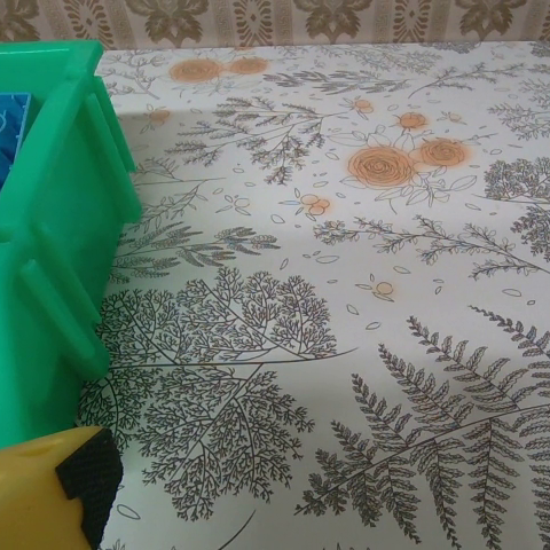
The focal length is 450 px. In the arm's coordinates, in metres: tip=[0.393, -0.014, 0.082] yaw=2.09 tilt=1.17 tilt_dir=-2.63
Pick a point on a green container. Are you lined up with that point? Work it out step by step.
Green container: pixel (54, 264)
Where the gripper would land if lowered straight down: (336, 526)
Gap right in the image ≈ -0.088 m
Gap up in the image ≈ 0.062 m
Image right, in the arm's axes = (cos(yaw), sin(yaw)) = (cos(2.09), sin(2.09)) = (-0.496, 0.868)
Image up, in the arm's axes = (-sin(yaw), cos(yaw)) = (-0.868, -0.496)
Move = gap right × image right + gap up × image up = -0.088 × (-0.496, 0.868) + 0.062 × (-0.868, -0.496) = (-0.010, -0.107) m
Goal = tip + move = (0.393, -0.014) + (-0.010, -0.107) = (0.383, -0.121) m
Distance to move = √((-0.010)² + (-0.107)²) = 0.107 m
Lined up (within 0.02 m)? 0.107 ≥ 0.02, so no
